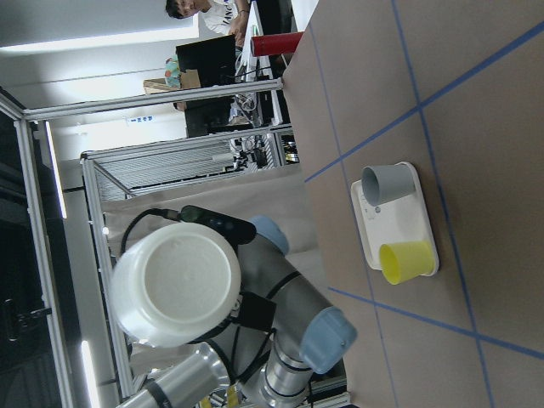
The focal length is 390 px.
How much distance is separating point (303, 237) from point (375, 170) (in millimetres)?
1334

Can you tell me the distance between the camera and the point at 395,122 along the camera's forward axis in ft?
2.53

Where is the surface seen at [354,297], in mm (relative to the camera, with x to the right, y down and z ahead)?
(245, 282, 1176)

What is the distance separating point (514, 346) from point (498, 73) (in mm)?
384

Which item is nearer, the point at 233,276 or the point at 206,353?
the point at 233,276

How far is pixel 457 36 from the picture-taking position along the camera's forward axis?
1.844ft

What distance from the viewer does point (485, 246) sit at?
59.0cm

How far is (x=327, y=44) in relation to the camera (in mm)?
1022

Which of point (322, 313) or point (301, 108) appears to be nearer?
point (322, 313)

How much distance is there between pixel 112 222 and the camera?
1905mm

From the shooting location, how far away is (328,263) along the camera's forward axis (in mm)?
1372

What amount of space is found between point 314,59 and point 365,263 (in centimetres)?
59.6

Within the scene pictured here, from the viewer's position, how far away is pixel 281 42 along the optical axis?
1.32m

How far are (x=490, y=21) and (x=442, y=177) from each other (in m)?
0.25

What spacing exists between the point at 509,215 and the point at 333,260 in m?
0.80

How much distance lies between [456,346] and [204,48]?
189.7 cm

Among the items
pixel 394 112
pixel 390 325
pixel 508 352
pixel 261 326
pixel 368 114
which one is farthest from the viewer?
pixel 390 325

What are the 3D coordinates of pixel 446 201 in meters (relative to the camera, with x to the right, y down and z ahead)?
(0.292, -0.002, 0.662)

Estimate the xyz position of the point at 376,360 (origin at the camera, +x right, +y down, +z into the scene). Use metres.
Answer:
(0.290, 0.442, 1.098)

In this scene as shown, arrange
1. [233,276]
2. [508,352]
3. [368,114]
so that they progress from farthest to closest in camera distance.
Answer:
[368,114] → [508,352] → [233,276]

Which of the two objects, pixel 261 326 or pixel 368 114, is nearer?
pixel 261 326

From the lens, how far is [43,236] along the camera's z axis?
4.271 ft

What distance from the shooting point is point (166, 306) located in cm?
30.1
